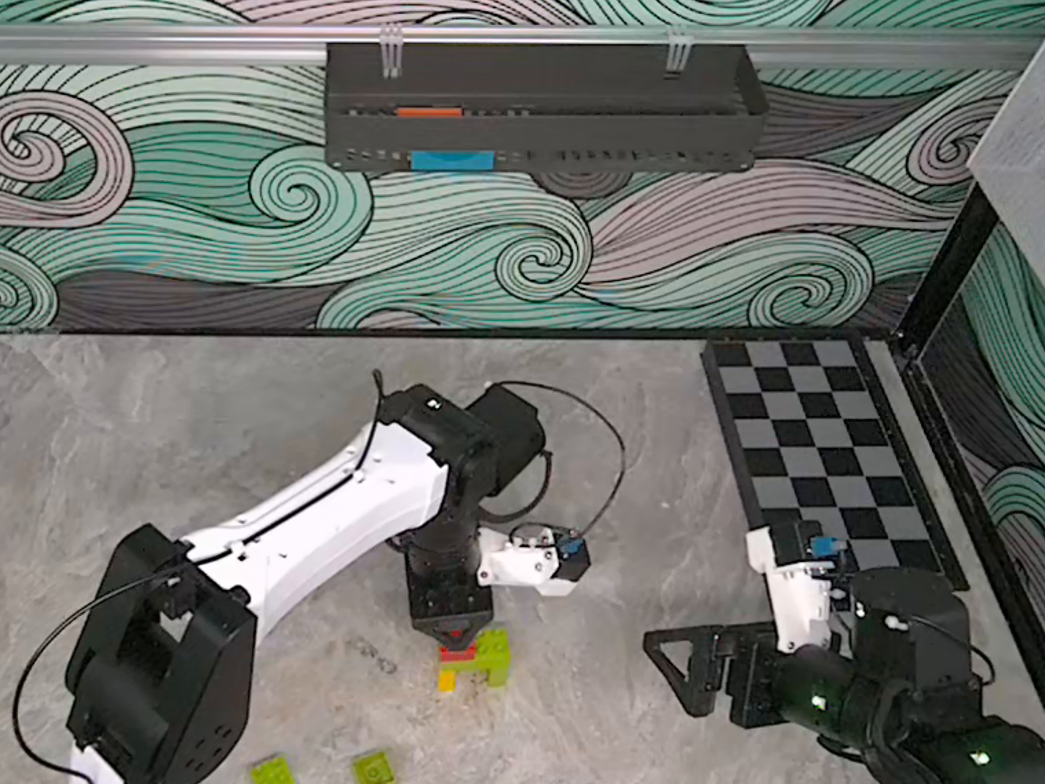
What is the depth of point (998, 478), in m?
1.119
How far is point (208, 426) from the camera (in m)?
1.148
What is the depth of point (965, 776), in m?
0.561
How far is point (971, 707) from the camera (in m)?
0.609
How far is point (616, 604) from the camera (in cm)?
99.9
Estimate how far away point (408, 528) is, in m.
0.650
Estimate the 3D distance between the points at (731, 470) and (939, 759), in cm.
55.6
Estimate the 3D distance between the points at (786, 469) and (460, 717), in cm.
43.6
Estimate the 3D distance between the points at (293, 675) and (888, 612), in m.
0.535
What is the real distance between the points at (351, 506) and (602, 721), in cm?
44.4
